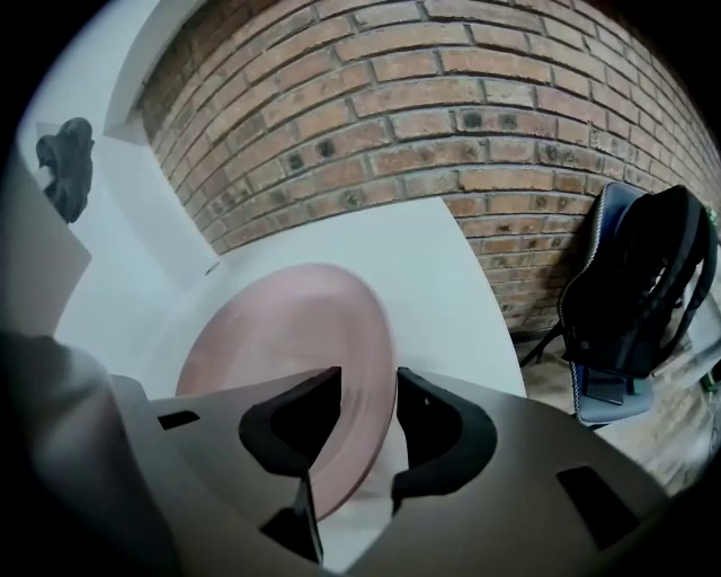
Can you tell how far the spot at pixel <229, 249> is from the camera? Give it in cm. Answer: 52.5 centimetres.
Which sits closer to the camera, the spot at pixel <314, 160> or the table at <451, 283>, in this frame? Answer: The table at <451, 283>.
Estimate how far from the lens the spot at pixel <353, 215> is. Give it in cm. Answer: 37.0 centimetres.
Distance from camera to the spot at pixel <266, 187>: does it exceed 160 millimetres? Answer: Yes.
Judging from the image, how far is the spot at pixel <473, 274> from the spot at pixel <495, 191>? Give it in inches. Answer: 10.6 inches.
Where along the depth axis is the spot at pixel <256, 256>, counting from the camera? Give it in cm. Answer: 40.0 centimetres.
